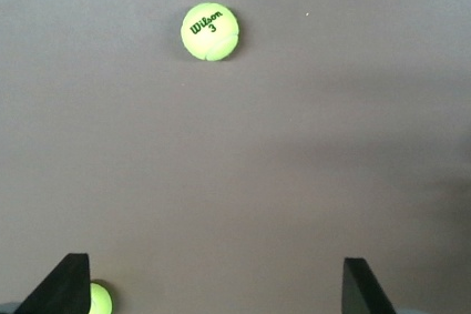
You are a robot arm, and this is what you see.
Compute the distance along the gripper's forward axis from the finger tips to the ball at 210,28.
About 339 mm along the axis.
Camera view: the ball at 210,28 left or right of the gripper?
left
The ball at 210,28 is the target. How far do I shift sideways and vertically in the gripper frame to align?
You'd move 29 mm left and 136 mm up.
